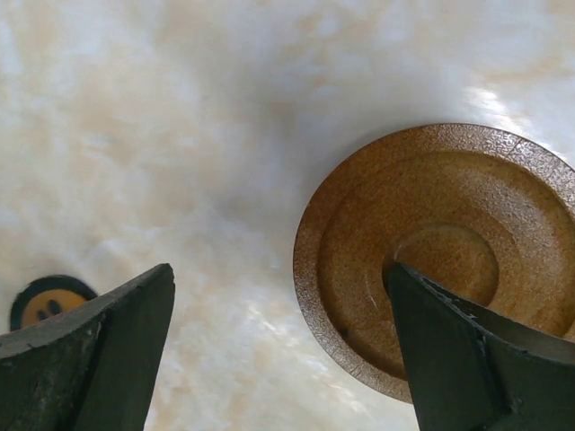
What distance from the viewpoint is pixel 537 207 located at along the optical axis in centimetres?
13.0

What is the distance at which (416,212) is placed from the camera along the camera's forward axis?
14.3 cm

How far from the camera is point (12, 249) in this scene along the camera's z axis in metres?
0.216

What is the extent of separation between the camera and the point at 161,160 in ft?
0.571

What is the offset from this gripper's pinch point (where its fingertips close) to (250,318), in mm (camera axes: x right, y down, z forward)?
(-15, 26, 30)

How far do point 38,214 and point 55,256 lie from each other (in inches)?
0.94

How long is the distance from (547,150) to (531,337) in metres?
0.075

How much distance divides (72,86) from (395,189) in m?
0.152

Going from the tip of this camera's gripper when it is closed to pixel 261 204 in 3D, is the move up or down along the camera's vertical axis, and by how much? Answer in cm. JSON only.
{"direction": "up", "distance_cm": 2.6}

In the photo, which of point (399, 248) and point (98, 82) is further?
point (98, 82)

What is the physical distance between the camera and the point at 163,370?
7.98 inches

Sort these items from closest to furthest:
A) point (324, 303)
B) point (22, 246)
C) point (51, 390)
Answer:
point (51, 390) → point (324, 303) → point (22, 246)

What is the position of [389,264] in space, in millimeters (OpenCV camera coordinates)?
(40, 19, 150)

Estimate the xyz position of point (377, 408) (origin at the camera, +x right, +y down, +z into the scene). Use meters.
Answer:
(0.040, 0.085, 0.170)

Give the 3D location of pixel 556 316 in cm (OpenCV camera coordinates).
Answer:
(9.6, 3.6, 13.5)

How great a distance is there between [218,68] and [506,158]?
0.112 metres

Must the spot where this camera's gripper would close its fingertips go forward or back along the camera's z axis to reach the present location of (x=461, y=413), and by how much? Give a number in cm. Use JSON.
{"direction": "back", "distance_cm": 6.1}

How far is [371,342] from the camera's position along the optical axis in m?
0.159

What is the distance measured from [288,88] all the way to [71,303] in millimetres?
164

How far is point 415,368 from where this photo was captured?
118 millimetres

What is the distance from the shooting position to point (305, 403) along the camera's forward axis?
0.181 meters

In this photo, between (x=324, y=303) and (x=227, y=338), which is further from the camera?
(x=227, y=338)

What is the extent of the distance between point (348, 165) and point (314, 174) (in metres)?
0.014

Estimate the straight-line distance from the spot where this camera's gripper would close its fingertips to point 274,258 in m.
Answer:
0.020

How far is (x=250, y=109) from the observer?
0.156m

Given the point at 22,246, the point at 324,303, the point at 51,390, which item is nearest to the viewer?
the point at 51,390

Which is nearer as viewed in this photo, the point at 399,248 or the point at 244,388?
the point at 399,248
